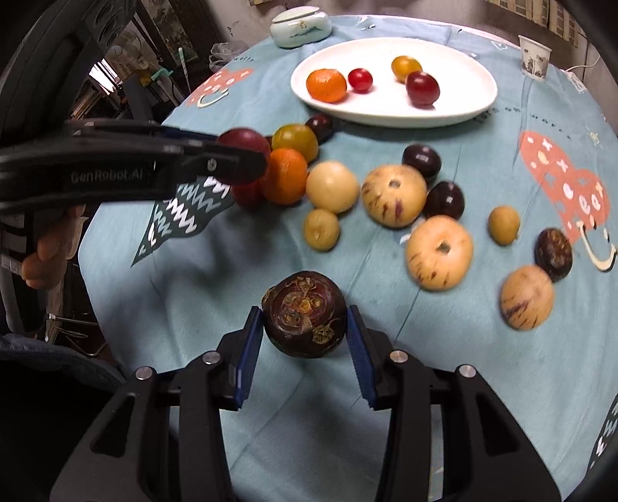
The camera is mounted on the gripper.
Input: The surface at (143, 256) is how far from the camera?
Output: Approximately 0.225 m.
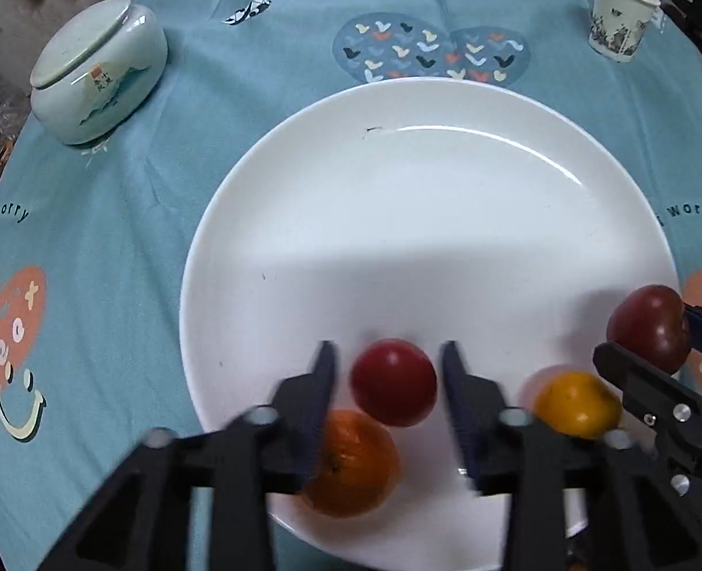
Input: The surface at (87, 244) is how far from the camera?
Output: Approximately 0.193 m.
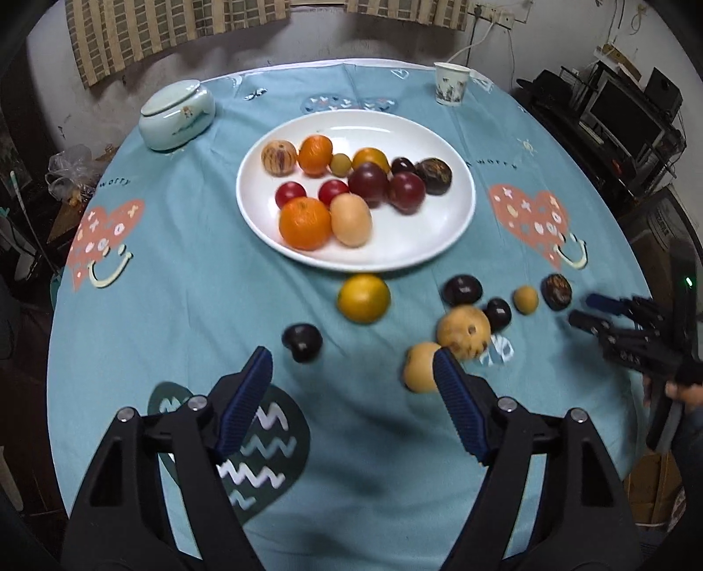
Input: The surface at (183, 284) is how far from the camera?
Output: Approximately 0.221 m.
